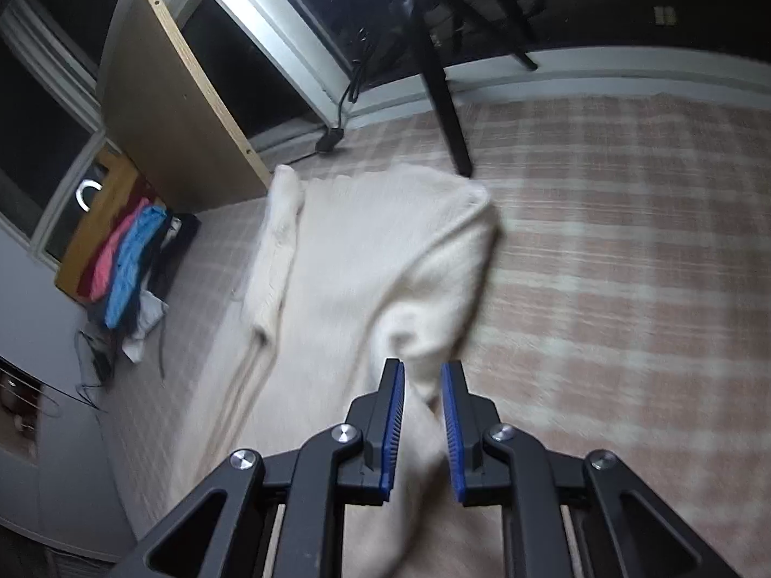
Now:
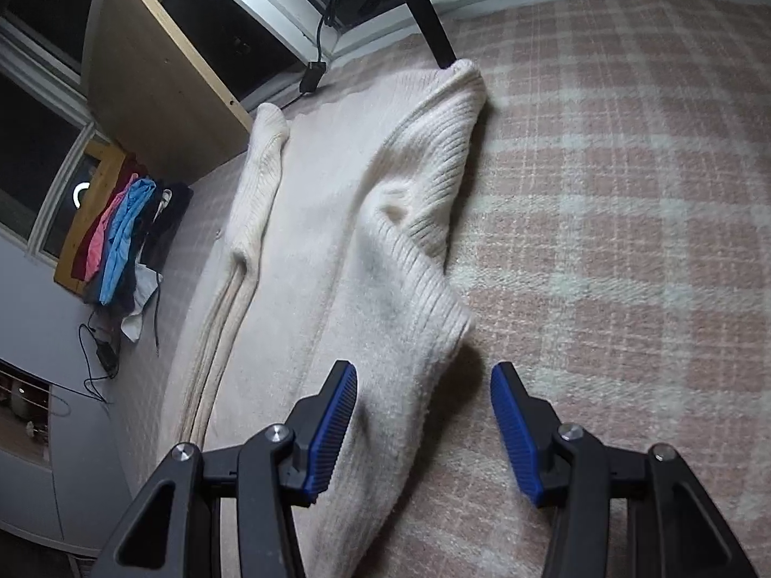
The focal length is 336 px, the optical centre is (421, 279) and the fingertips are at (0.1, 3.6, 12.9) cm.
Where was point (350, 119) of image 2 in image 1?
[367, 203]
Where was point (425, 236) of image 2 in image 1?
[430, 366]
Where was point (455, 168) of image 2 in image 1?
[463, 307]
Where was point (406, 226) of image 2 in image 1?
[416, 355]
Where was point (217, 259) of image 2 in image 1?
[235, 322]
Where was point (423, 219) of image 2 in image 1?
[431, 355]
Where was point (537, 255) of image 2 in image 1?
[521, 389]
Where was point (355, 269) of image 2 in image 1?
[369, 382]
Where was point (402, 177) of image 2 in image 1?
[416, 304]
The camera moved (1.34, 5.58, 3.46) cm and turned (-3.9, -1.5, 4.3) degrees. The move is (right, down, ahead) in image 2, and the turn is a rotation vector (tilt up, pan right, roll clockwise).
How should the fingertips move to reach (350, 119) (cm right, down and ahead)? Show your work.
Same point in image 1: (367, 203)
Lens distortion: too large to triangulate
Depth ≈ 28.2 cm
Right of the camera ≈ -6.6 cm
Down from the camera ≈ -14.8 cm
From the fingertips = (right, down, depth) - fingertips = (-6.6, -14.8, 28.2) - (0.1, 3.6, 12.9) = (-6.7, -18.4, 15.3) cm
Between the fingers? no
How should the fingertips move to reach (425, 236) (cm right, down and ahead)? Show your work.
Same point in image 1: (430, 366)
Lens distortion: small
Corrected for the turn = (430, 366) rotated by (3.9, 1.5, -4.3) degrees = (444, 341)
Parallax in y = 341 - 236 = 105 px
Pixels from centre = 341 - 279 = 62 px
Depth = (focal length × move down - pixels from centre × move ahead) / parallax = (336 × 5.58 - 62 × 3.46) / 105 = (1874.88 - 214.52) / 105 = 1660.36 / 105 = 15.8 cm
Right of the camera = (x - centre x) × depth / focal length = (425 - 421) × 15.8 / 336 = 0.2 cm
Down from the camera = (y - centre y) × depth / focal length = (236 - 279) × 15.8 / 336 = -2.0 cm
From the fingertips = (right, down, depth) - fingertips = (0.2, -2.0, 15.8) - (0.1, 3.6, 12.9) = (0.1, -5.6, 2.9) cm
Between the fingers? no
